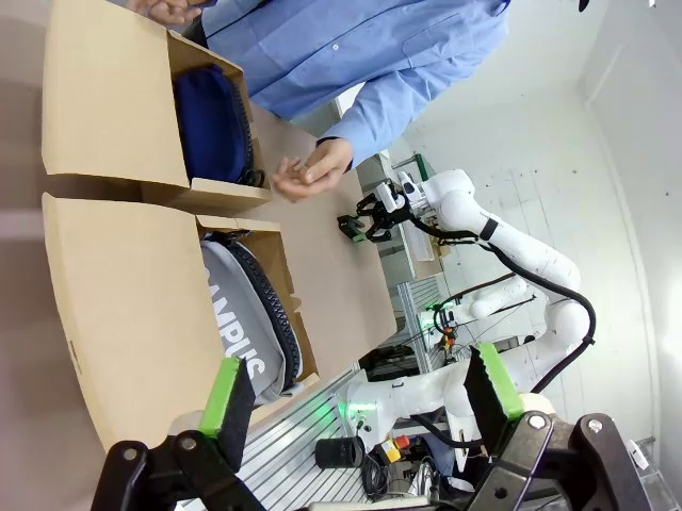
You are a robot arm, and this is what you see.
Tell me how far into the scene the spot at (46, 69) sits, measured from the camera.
approximately 24 cm
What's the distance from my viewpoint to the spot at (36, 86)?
approximately 31 cm
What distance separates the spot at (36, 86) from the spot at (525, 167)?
approximately 361 cm
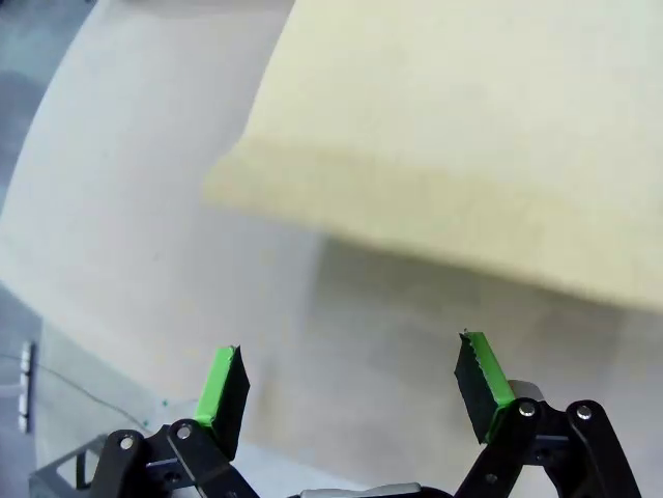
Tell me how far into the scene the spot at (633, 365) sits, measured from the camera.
approximately 15 cm
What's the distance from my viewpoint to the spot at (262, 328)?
approximately 19 cm
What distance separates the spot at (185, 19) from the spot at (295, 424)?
approximately 29 cm
